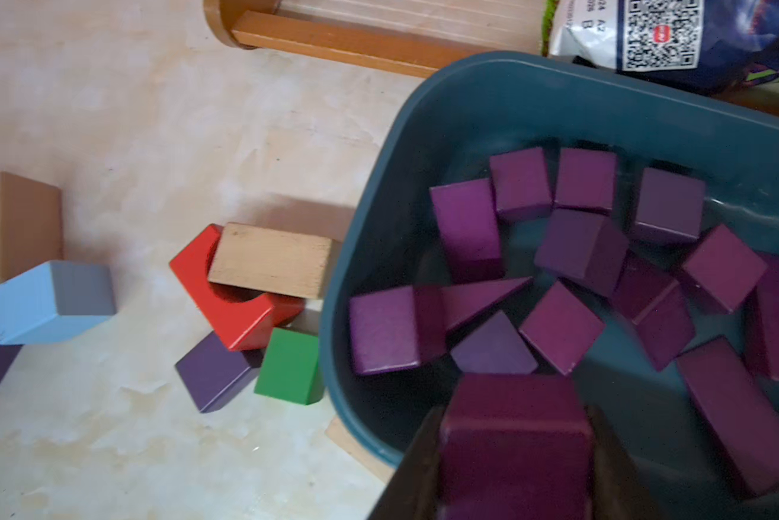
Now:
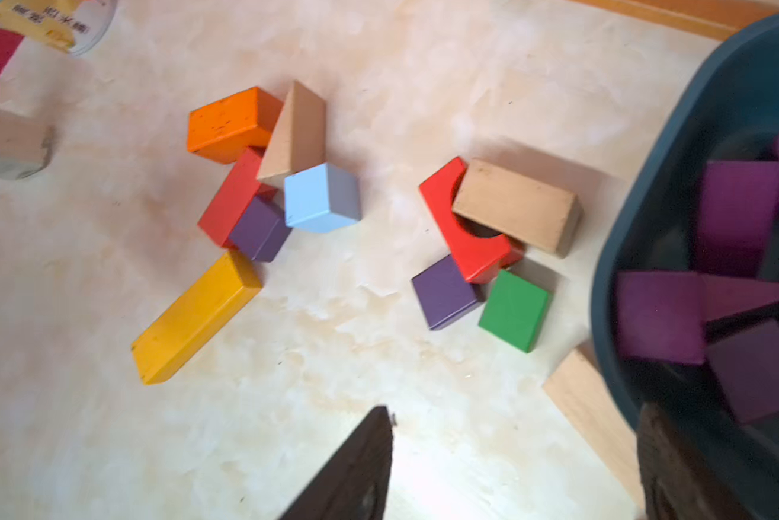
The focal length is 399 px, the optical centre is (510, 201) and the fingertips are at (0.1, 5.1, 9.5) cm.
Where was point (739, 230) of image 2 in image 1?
[474, 242]
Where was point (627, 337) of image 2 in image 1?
[359, 357]
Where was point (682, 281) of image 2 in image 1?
[401, 295]
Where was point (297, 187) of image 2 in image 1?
[10, 295]
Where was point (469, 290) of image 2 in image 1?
[241, 359]
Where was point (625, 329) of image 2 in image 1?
[357, 351]
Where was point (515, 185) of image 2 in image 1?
[272, 242]
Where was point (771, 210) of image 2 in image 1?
[493, 219]
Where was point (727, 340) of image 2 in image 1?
[469, 337]
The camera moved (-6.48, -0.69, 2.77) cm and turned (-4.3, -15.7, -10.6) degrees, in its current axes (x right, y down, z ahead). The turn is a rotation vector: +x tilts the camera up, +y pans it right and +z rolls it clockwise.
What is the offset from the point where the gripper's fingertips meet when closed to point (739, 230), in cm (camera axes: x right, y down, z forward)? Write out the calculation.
Same point in image 1: (474, 242)
Lens distortion: small
Corrected for the turn = (474, 242) rotated by (4.3, 15.7, 10.6) degrees = (579, 215)
Disparity in x = 579 − 739 = -160 px
Pixels from centre = 579 − 510 = 69 px
Depth = (focal length × move right − pixels from centre × move ahead) ÷ disparity = (399 × (-6.48) − 69 × 2.77) ÷ (-160) = (-2585.52 − 191.13) ÷ (-160) = -2776.65 ÷ (-160) = 17.4 cm
Right of the camera = (x − centre x) × depth ÷ focal length = (739 − 510) × 17.4 ÷ 399 = 10.0 cm
Down from the camera = (y − centre y) × depth ÷ focal length = (230 − 201) × 17.4 ÷ 399 = 1.3 cm
From the fingertips = (right, down, depth) − fingertips = (10.0, 1.3, 17.4) − (0.1, 5.1, 9.5) = (9.9, -3.8, 7.9) cm
Between the fingers? no
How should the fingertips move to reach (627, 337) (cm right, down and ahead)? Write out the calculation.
Same point in image 1: (359, 357)
Lens distortion: small
Corrected for the turn = (359, 357) rotated by (4.3, 15.7, 10.6) degrees = (456, 296)
Disparity in x = 456 − 627 = -171 px
Pixels from centre = 456 − 510 = -54 px
Depth = (focal length × move right − pixels from centre × move ahead) ÷ disparity = (399 × (-6.48) − (-54) × 2.77) ÷ (-171) = (-2585.52 − (-149.58)) ÷ (-171) = -2435.94 ÷ (-171) = 14.2 cm
Right of the camera ≈ 4.2 cm
Down from the camera ≈ 4.5 cm
From the fingertips = (right, down, depth) − fingertips = (4.2, 4.5, 14.2) − (0.1, 5.1, 9.5) = (4.1, -0.6, 4.7) cm
Between the fingers? no
